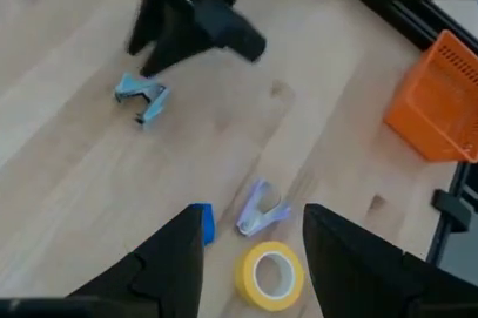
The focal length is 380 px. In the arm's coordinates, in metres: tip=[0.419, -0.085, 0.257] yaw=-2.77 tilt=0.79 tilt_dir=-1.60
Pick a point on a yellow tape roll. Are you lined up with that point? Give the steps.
Yellow tape roll: at (269, 276)
Going straight down, the gripper lands at: (122, 270)
Error right in the image ≈ 0.141 m
Error up in the image ≈ -0.004 m
Image right, in the arm's axes = (cos(yaw), sin(yaw)) = (cos(-2.77), sin(-2.77)) = (-0.932, -0.363)
Image up, in the arm's axes = (-sin(yaw), cos(yaw)) = (0.363, -0.932)
Move = error right × image right + error up × image up = 0.141 × (-0.932, -0.363) + (-0.004) × (0.363, -0.932) = (-0.133, -0.047) m
New position = tip + move = (0.419, -0.085) + (-0.133, -0.047) = (0.286, -0.132) m
Distance to move = √((-0.133)² + (-0.047)²) = 0.141 m
Lined up (within 0.02 m)? 0.141 ≥ 0.02, so no
